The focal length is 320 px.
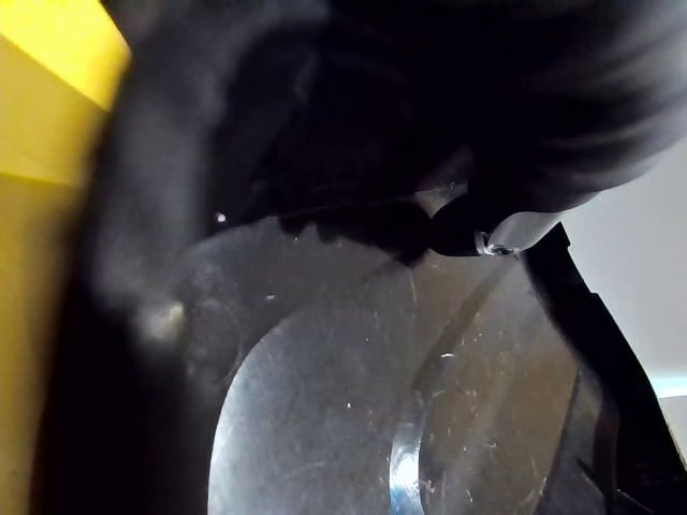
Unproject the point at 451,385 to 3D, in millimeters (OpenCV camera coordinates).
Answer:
(34, 39, 110)

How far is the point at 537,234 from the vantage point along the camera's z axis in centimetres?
8.7

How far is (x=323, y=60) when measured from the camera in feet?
0.207

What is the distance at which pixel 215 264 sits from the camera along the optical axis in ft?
0.259

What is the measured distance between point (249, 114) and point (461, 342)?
0.097 metres

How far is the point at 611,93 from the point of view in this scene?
0.155 feet

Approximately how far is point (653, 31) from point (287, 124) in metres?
0.075

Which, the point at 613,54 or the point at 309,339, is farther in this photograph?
the point at 309,339

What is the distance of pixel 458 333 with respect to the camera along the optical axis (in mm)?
115

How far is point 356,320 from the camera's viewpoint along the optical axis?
0.085m

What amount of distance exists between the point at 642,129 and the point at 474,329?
0.086 m

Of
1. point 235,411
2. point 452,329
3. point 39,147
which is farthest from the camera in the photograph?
point 452,329

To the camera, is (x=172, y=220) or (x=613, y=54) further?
(x=172, y=220)

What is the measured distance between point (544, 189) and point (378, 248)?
0.044 meters

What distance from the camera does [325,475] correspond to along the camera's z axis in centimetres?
6.8

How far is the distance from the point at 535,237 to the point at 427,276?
3.3cm

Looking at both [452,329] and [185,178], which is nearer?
[185,178]

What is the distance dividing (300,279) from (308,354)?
0.018m

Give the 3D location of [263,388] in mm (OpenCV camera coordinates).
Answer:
(-18, 24, 65)

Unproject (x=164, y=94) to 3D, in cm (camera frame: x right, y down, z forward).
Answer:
(-3.0, -2.8, 5.3)

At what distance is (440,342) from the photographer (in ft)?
0.350

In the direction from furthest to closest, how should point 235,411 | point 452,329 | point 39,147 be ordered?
point 452,329 → point 235,411 → point 39,147

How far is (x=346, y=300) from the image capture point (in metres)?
0.084
